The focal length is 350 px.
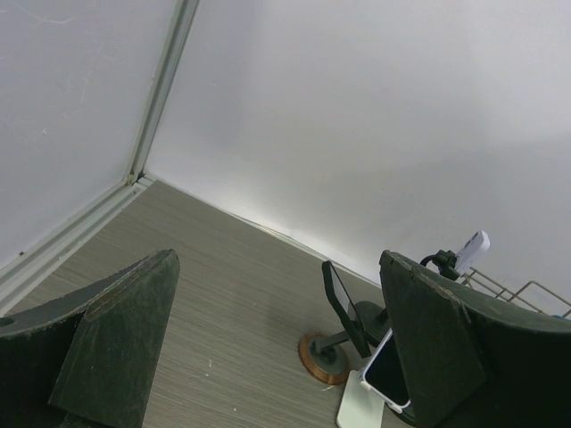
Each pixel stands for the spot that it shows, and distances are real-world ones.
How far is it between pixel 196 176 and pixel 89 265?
0.341 metres

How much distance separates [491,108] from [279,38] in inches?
16.52

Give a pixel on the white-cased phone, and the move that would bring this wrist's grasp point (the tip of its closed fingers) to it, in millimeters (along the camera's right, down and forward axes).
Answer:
(388, 370), offset (146, 197, 335)

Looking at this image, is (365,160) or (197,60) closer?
(197,60)

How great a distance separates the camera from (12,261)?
476 millimetres

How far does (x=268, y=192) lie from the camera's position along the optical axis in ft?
2.586

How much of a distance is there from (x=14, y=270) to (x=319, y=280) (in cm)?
51.4

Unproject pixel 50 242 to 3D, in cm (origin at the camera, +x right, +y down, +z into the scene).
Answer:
(-35.5, 4.1, 52.1)

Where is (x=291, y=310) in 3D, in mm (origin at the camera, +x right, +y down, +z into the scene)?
(9, 167, 619)

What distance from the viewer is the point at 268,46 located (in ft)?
2.129

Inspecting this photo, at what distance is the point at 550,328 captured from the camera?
2.58 inches

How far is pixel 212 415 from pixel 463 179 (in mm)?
638

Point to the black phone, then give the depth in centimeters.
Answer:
(343, 308), 45.8 centimeters

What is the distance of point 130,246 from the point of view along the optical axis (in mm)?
563

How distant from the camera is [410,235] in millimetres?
804

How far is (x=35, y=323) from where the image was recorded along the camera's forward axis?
2.83 inches

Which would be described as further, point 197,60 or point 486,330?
point 197,60

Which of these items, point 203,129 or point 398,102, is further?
point 203,129

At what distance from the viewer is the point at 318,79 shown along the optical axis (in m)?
0.667
